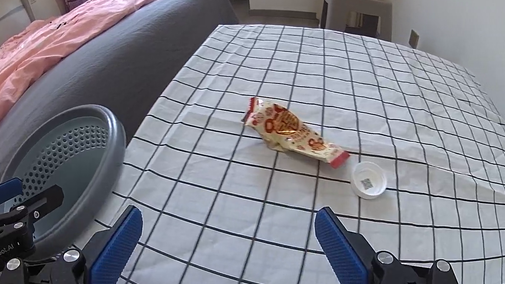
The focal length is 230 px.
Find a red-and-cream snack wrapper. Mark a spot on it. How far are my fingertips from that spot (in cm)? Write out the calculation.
Where the fingertips would meet: at (231, 209), depth ≈ 12.9 cm
Red-and-cream snack wrapper: at (278, 126), depth ≈ 25.8 cm
Forward = object depth − fingertip depth = 25.8 − 12.9 = 12.9 cm
Right of the fingertips ≈ 5.4 cm
Down from the fingertips ≈ -5.8 cm
Straight-line distance = √(forward² + right² + down²) = √(12.9² + 5.4² + (-5.8)²) = 15.1 cm
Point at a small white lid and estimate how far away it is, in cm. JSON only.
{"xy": [368, 179], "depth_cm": 21.2}
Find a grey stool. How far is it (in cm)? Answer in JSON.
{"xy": [339, 3], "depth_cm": 72.0}
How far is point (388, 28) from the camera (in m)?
0.71
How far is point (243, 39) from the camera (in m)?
0.46
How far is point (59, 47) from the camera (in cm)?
47.4
